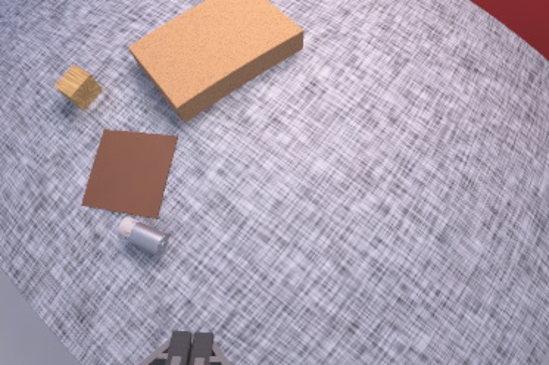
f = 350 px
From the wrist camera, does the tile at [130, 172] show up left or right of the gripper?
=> Left!
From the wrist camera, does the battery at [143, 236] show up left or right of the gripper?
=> Left!
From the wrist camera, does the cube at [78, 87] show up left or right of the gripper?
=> Left!
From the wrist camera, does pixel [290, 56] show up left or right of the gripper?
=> Right!
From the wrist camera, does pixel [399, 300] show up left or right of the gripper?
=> Right!
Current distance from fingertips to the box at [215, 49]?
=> Approximately 0.366 m.
